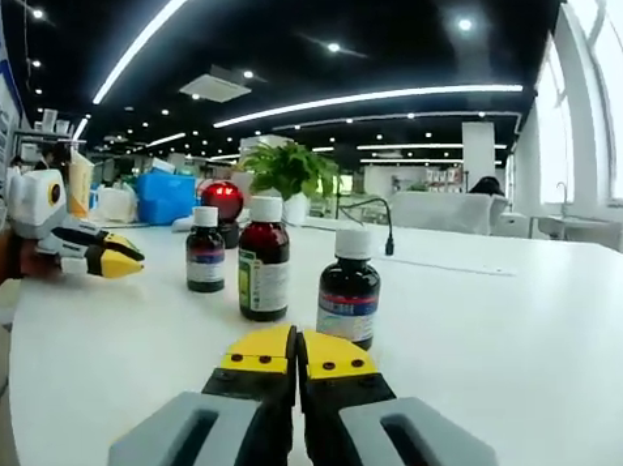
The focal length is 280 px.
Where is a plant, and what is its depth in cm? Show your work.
Location: (289, 169)
Opposite edges: (254, 172), (336, 168)
Span in the image = √((336 − 254)² + (172 − 168)²) = 82 px
True span ≈ 30.3 cm
Distance = focal length × true span / span in the image = 280 × 30.3 / 82 = 103.5 cm
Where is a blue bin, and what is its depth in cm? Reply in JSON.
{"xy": [167, 195], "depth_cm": 72.6}
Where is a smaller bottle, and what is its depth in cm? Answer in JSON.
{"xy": [205, 243], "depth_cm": 29.2}
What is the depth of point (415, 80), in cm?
367.1
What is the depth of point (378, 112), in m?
4.995
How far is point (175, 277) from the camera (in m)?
0.333
